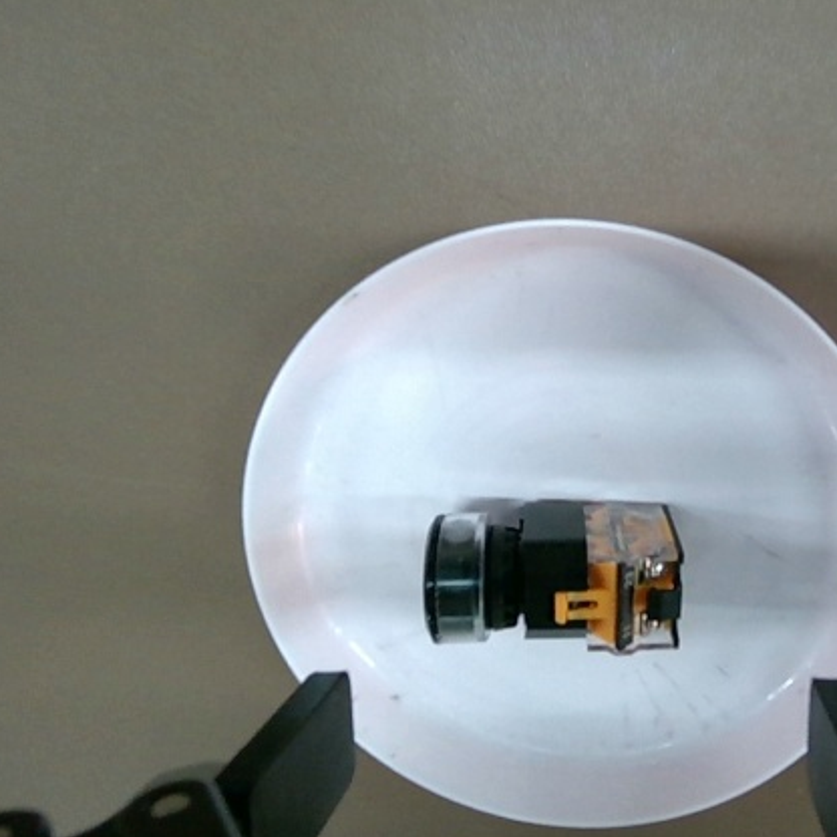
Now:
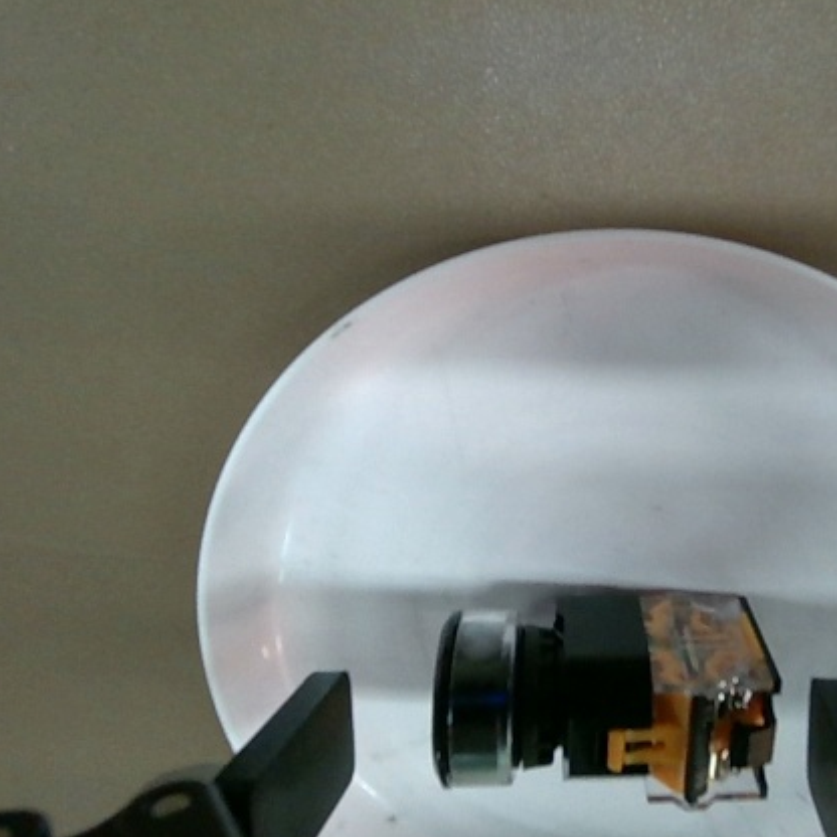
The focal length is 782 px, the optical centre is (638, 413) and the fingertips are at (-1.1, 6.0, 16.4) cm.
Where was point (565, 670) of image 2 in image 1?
[522, 551]
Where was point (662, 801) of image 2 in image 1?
[599, 650]
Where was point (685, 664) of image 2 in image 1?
[613, 546]
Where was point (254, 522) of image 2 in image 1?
[284, 454]
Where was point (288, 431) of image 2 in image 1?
[308, 383]
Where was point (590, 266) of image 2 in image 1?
[536, 248]
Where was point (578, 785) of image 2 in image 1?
[535, 642]
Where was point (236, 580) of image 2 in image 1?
[271, 498]
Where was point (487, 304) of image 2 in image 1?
[460, 279]
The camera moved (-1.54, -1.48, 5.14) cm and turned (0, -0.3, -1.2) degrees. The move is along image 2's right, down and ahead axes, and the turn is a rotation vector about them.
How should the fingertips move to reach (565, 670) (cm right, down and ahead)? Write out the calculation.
Same point in image 1: (522, 551)
Lens distortion: small
Corrected for the turn = (522, 551) rotated by (0, 0.3, 1.2) degrees = (523, 548)
Shift in y = 548 - 670 = -122 px
Pixels from centre = 548 - 413 = 135 px
Depth = (focal length * move down - pixels from centre * move ahead) / shift = (782 * (-1.48) - 135 * 5.14) / (-122) = (-1157.36 - 693.9) / (-122) = -1851.26 / (-122) = 15.2 cm
Right of the camera = (x - centre x) * depth / focal length = (565 - 638) * 15.2 / 782 = -1.4 cm
Down from the camera = (y - centre y) * depth / focal length = (670 - 413) * 15.2 / 782 = 5.0 cm
Offset = (right, down, depth) - fingertips = (-1.4, 5.0, 15.2) - (-1.1, 6.0, 16.4) = (-0.3, -1.0, -1.2) cm
Would the fingertips close on that exact spot? maybe
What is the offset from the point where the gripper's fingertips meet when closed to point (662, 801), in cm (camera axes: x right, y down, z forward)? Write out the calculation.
Same point in image 1: (599, 650)
Lens distortion: small
Corrected for the turn = (599, 650) rotated by (0, 0.3, 1.2) degrees = (598, 649)
Shift in y = 649 - 801 = -152 px
Pixels from centre = 649 - 413 = 236 px
Depth = (focal length * move down - pixels from centre * move ahead) / shift = (782 * (-1.48) - 236 * 5.14) / (-152) = (-1157.36 - 1213.04) / (-152) = -2370.4 / (-152) = 15.6 cm
Right of the camera = (x - centre x) * depth / focal length = (662 - 638) * 15.6 / 782 = 0.5 cm
Down from the camera = (y - centre y) * depth / focal length = (801 - 413) * 15.6 / 782 = 7.7 cm
Offset = (right, down, depth) - fingertips = (0.5, 7.7, 15.6) - (-1.1, 6.0, 16.4) = (1.6, 1.7, -0.8) cm
Would the fingertips close on that exact spot? maybe
